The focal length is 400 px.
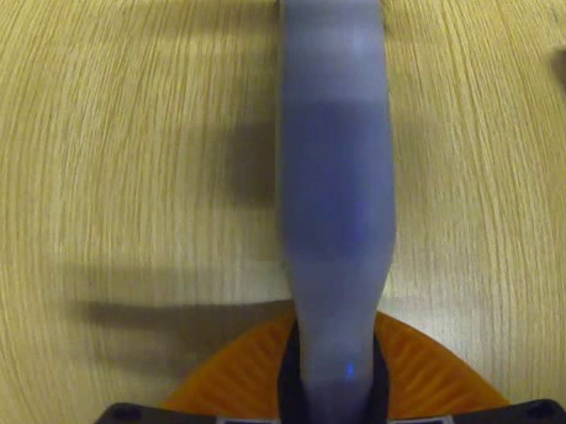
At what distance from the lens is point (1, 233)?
14.9 cm

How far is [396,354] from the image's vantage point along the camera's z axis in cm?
10.4

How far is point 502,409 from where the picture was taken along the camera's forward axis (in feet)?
0.222

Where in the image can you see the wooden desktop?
(63, 96)

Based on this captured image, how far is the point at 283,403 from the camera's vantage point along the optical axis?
0.089 meters

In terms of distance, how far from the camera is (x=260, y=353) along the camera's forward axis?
0.109m

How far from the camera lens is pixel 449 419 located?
7.1 centimetres

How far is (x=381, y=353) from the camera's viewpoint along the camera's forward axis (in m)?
0.104

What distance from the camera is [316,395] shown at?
0.095 metres
